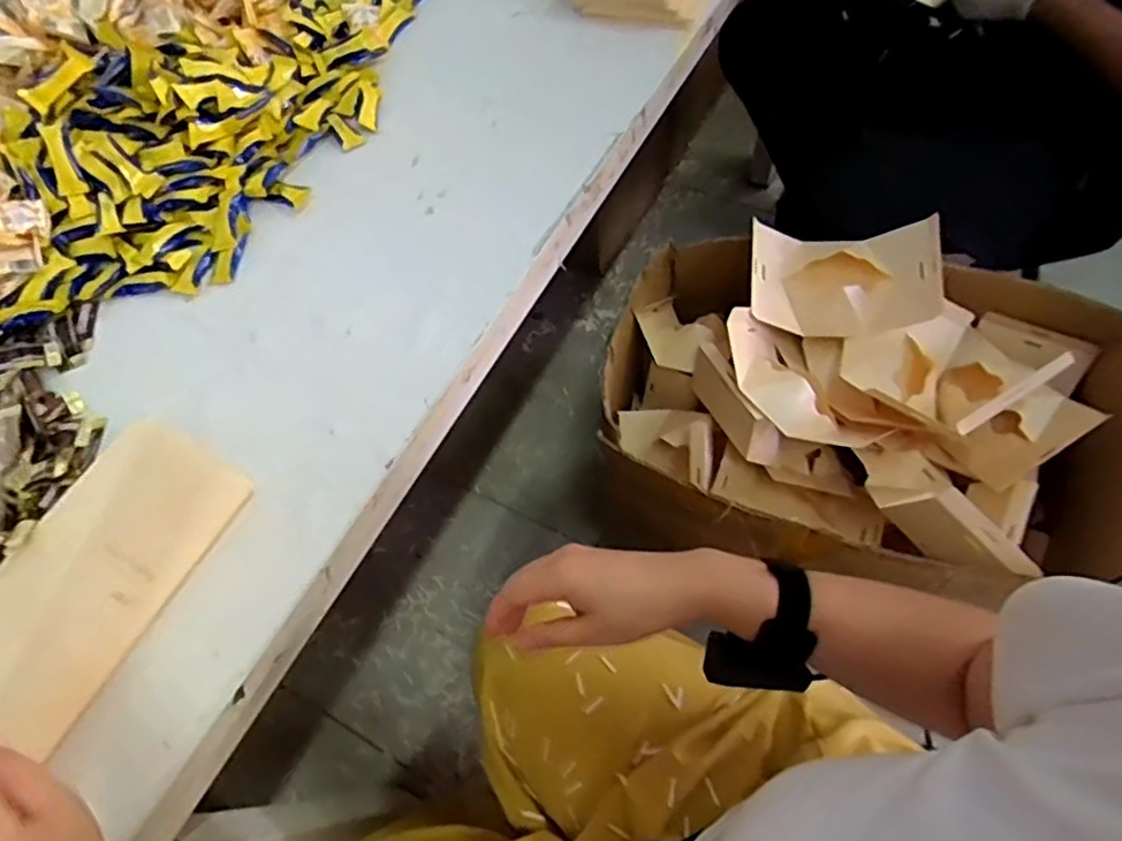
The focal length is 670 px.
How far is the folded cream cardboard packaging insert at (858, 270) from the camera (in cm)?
78.6
